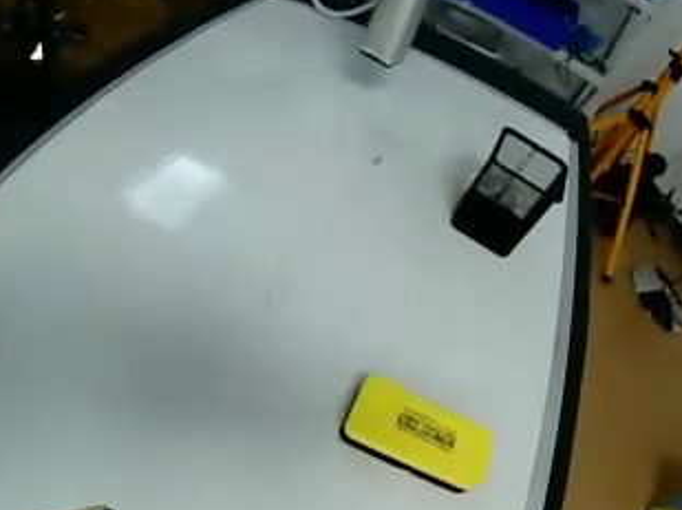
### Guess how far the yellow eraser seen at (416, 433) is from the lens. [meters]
0.322 meters

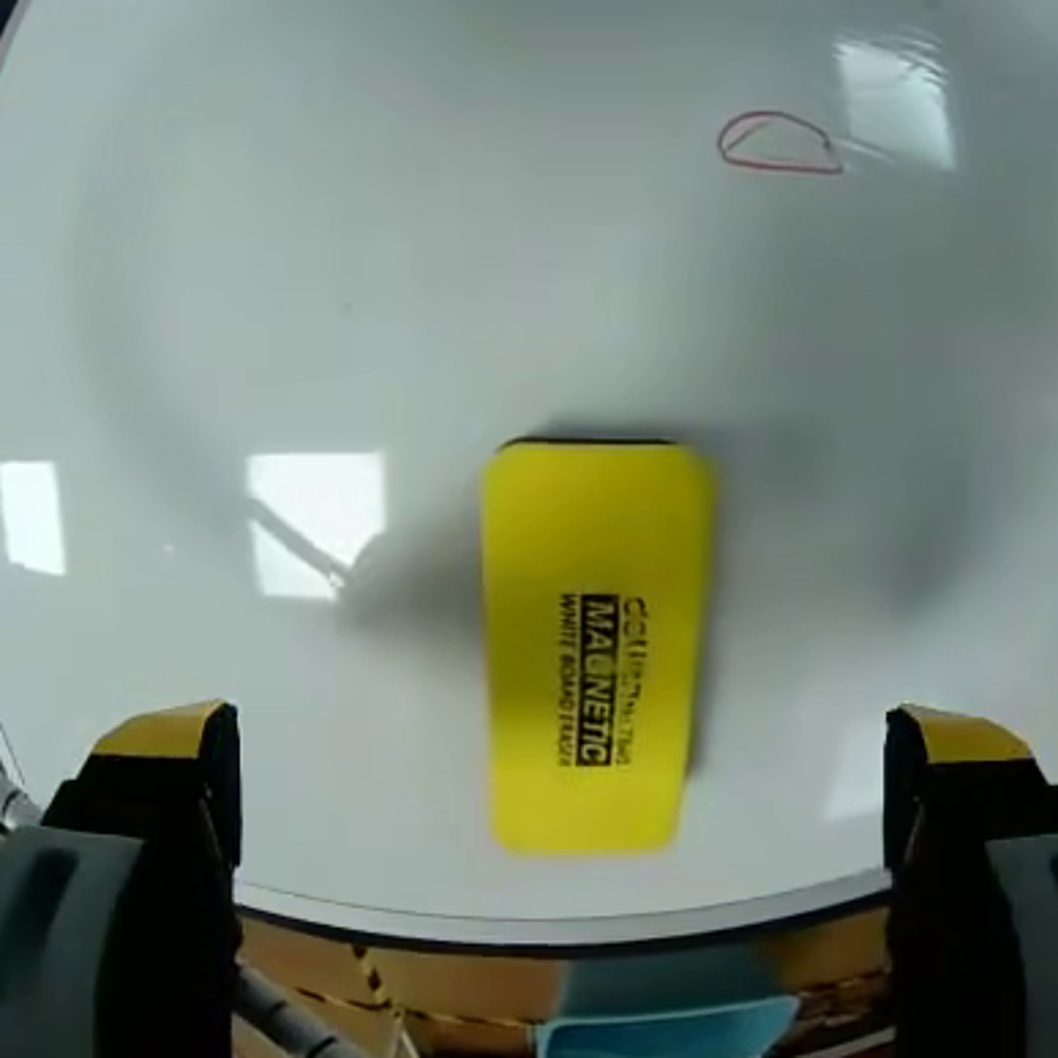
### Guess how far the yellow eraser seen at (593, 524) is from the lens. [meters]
0.122 meters

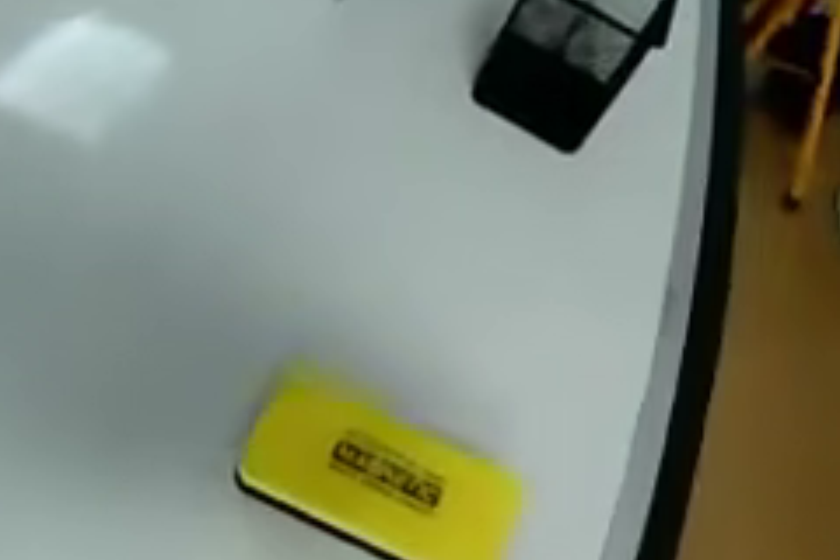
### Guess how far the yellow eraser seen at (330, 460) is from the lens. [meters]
0.283 meters

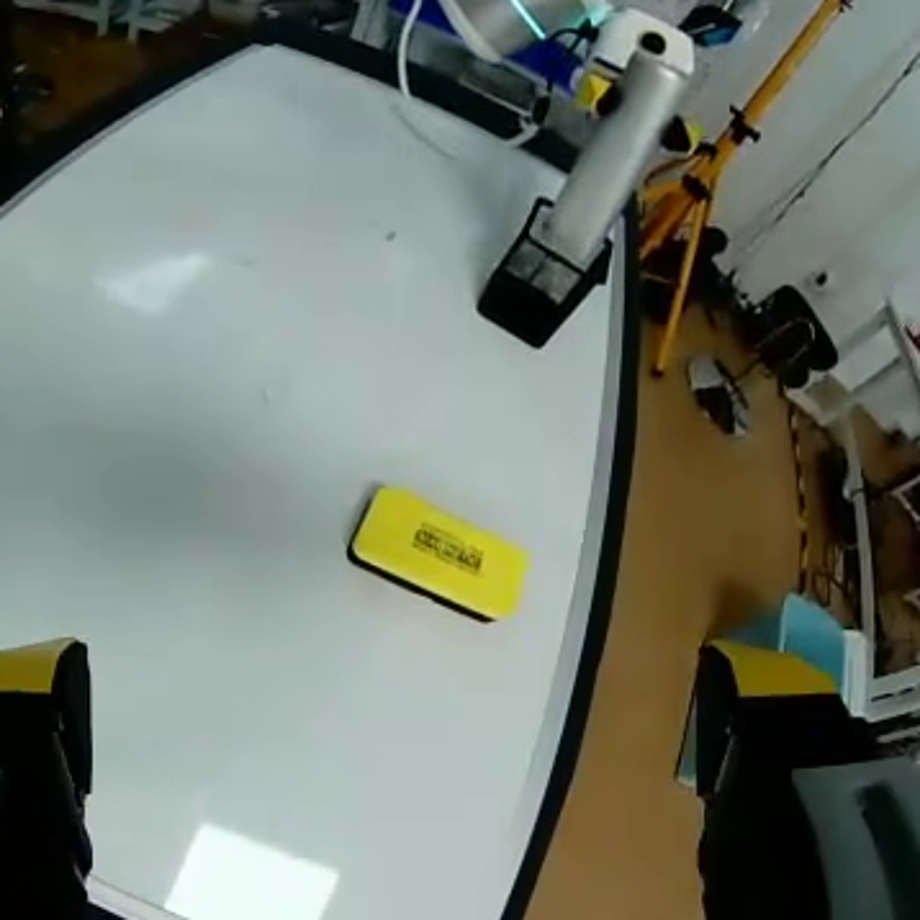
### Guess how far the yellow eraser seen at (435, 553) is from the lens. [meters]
0.323 meters

